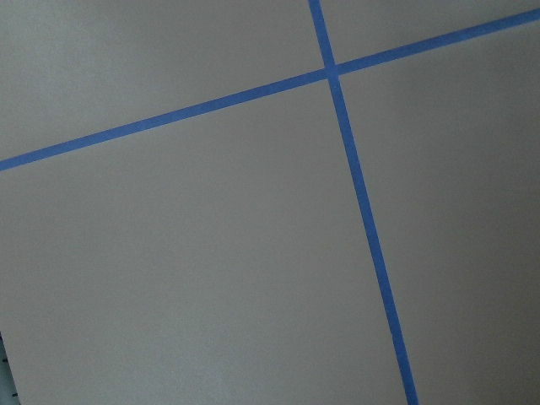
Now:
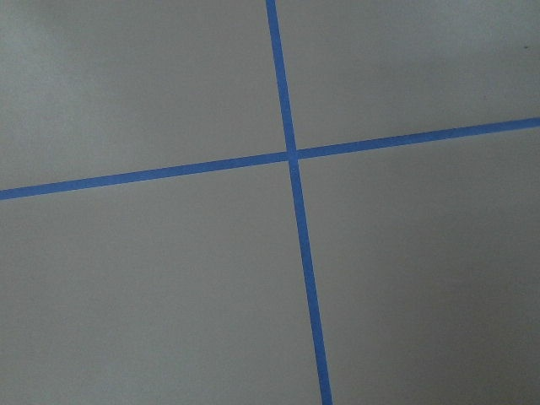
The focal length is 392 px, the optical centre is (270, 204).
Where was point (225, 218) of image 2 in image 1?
[268, 150]
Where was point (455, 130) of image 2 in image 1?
[513, 18]
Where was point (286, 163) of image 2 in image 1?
[326, 81]
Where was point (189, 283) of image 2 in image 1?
[239, 221]
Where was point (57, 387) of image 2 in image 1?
[126, 335]
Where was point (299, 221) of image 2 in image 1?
[347, 143]
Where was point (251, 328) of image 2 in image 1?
[309, 259]
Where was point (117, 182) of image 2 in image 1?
[151, 126]
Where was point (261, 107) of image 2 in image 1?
[291, 23]
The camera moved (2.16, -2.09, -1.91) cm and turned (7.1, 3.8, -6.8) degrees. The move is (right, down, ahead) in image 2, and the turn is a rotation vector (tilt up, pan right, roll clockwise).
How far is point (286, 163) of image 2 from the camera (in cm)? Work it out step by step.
Match in image 1: (326, 81)
Lens distortion: small
With the camera's turn undone = (326, 81) rotated by (-7.1, -3.8, 6.8) degrees = (309, 139)
Shift in y = 139 - 163 = -24 px
Pixels from centre = 139 - 204 = -65 px
Depth = (focal length * move down - pixels from centre * move ahead) / shift = (392 * (-2.09) - (-65) * (-1.91)) / (-24) = (-819.28 - 124.15) / (-24) = -943.43 / (-24) = 39.3 cm
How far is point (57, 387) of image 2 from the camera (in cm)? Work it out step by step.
Match in image 1: (126, 335)
Lens distortion: small
With the camera's turn undone = (126, 335) rotated by (-7.1, -3.8, 6.8) degrees = (69, 375)
Shift in x = 69 - 57 = 12 px
Pixels from centre = 69 - 270 = -201 px
Depth = (focal length * move right - pixels from centre * move ahead) / shift = (392 * 2.16 - (-201) * (-1.91)) / 12 = (846.72 - 383.91) / 12 = 462.81 / 12 = 38.6 cm
